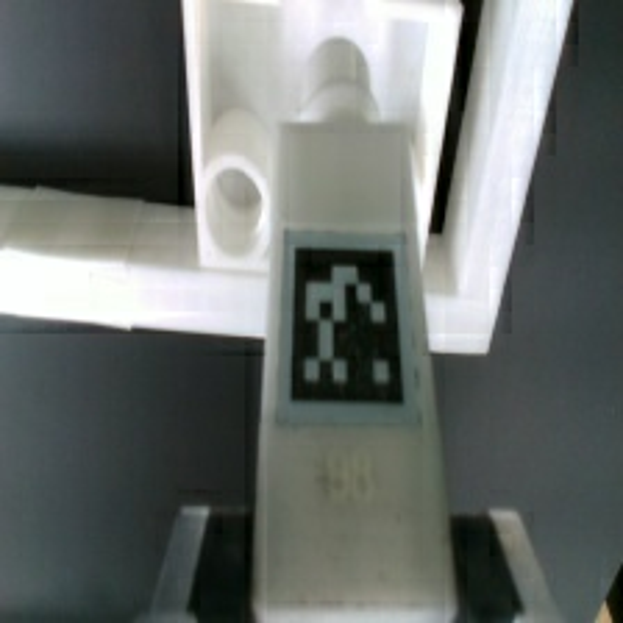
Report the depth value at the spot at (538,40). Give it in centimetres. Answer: 16.7 cm
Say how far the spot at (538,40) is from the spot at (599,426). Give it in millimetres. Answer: 180 mm
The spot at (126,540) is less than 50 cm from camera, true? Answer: Yes
